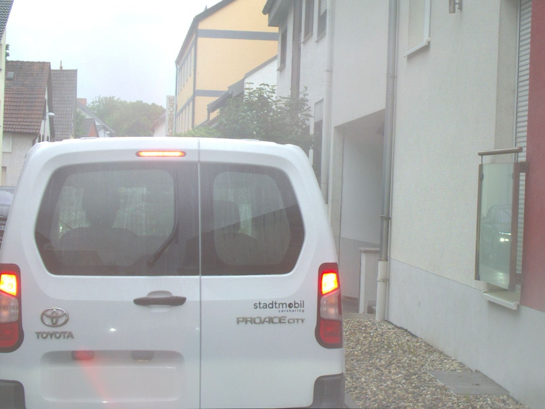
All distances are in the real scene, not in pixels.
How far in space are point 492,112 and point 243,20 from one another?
45.2m

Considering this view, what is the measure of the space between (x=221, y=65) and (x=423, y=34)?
41.5 metres

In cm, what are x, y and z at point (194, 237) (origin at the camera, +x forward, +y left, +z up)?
(558, 37, -16)

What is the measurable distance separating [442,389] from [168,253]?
4263mm

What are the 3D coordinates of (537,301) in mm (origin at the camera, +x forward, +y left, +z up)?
(8324, -1893, -689)

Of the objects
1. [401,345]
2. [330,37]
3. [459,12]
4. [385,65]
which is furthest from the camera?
[330,37]

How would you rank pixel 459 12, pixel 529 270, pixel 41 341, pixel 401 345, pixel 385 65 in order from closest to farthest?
pixel 41 341
pixel 529 270
pixel 459 12
pixel 401 345
pixel 385 65

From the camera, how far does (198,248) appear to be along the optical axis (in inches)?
219

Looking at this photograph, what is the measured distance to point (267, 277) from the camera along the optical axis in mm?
5546

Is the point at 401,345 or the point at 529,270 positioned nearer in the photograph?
the point at 529,270

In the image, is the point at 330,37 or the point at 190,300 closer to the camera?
the point at 190,300

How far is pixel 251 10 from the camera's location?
178ft

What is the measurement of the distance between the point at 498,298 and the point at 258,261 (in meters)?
4.33

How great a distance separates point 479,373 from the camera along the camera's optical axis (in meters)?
9.83

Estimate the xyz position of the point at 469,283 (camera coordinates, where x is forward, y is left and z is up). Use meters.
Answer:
(10.36, -1.75, -0.70)

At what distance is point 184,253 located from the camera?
5.48 meters

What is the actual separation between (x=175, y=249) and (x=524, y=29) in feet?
15.9

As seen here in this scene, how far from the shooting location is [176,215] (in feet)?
18.1

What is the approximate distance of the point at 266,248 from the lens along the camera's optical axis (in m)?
5.59

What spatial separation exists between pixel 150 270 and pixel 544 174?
371cm

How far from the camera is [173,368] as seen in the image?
5.45m

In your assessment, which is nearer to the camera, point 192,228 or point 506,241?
point 192,228

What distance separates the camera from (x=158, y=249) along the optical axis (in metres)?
5.50
